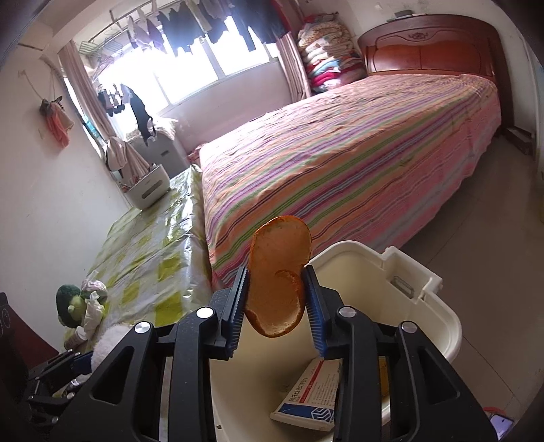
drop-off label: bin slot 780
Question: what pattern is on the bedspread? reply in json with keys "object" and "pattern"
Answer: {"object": "bedspread", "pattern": "stripes"}

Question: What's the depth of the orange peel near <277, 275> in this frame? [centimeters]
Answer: 11.4

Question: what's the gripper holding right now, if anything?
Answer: it's holding a thin, orange-brown oval piece that looks like a bit of peel.

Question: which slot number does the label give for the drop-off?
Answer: the label gives bin slot 780.

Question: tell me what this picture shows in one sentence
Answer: a black gripper holds a thin orange-brown oval piece above an open cream bin, in a bedroom with a striped bed, a covered table and clothes hanging by a bright window.

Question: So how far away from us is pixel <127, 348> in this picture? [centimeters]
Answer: 5.1

